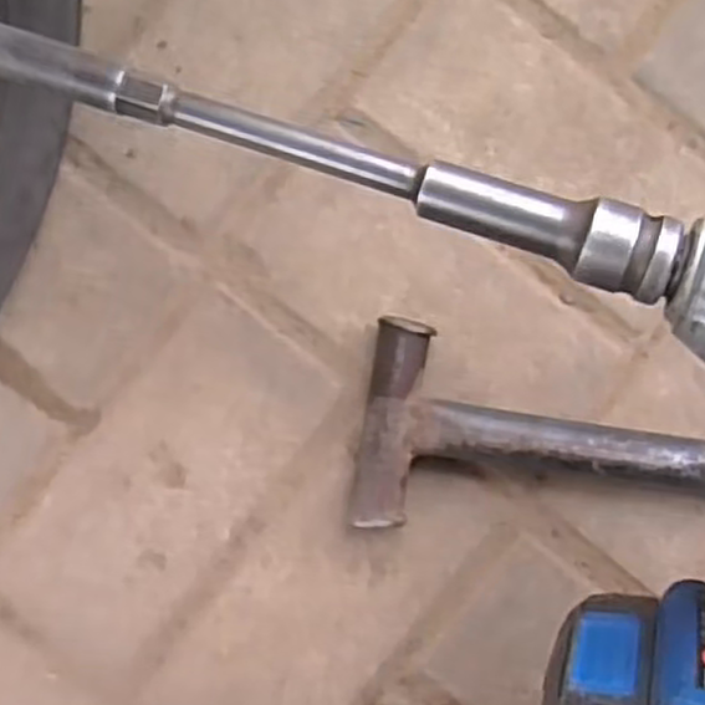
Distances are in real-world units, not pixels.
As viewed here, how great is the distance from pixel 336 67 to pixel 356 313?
12.2 cm

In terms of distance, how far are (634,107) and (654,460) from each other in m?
0.174

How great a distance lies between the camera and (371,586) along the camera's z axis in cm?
46.9

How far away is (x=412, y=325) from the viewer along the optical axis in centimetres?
44.3

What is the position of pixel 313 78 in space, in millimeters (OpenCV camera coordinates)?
(-19, -134, 459)

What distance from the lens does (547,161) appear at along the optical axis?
45.8 centimetres

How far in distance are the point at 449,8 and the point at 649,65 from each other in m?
0.104

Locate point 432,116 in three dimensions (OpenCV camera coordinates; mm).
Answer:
(40, -118, 462)

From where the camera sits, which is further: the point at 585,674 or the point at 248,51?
the point at 248,51

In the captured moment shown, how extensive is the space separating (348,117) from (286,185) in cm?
4.6

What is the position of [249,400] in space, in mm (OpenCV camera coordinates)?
(-51, 24, 470)

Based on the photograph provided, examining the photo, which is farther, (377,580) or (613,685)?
(377,580)

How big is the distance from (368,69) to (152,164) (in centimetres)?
11.7

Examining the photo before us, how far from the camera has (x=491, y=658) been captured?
47.0 centimetres

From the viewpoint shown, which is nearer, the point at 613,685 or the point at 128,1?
the point at 613,685

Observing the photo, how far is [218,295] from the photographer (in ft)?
1.542

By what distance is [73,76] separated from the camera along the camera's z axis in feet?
0.860

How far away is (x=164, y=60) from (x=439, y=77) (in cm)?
13.6

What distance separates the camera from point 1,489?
1.577 ft

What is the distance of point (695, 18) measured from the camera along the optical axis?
0.450 meters

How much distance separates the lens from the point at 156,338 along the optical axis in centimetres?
47.0
